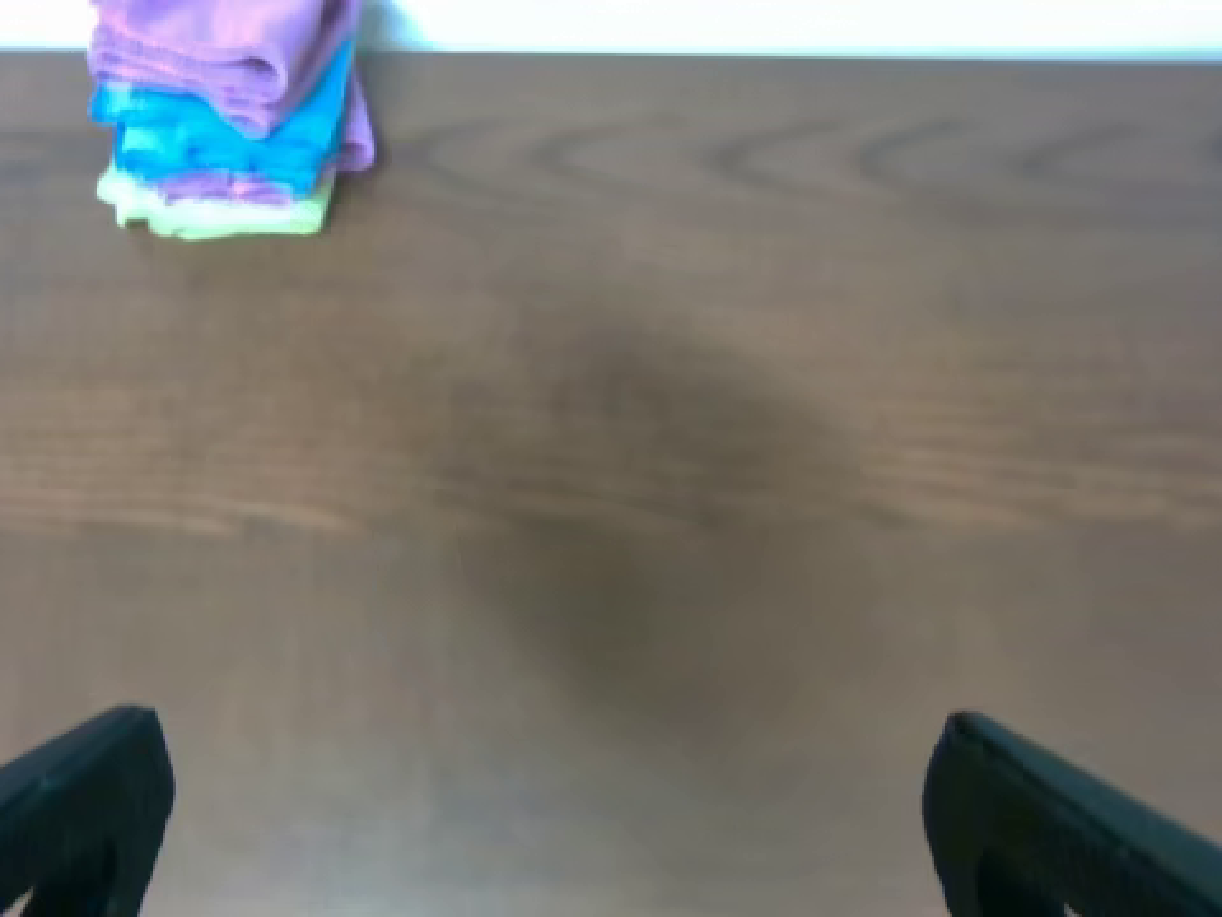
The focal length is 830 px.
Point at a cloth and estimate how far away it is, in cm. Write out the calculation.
Pixel: (192, 220)
Edges: (99, 200), (323, 210)
Apparent size = √((323 − 99)² + (210 − 200)²) = 224 px
Actual size ≈ 13.4 cm
Distance = focal length × actual size / apparent size = 830 × 13.4 / 224 = 49.7 cm
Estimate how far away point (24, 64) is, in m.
0.54
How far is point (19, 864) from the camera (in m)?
0.07
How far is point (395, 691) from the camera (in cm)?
36.7
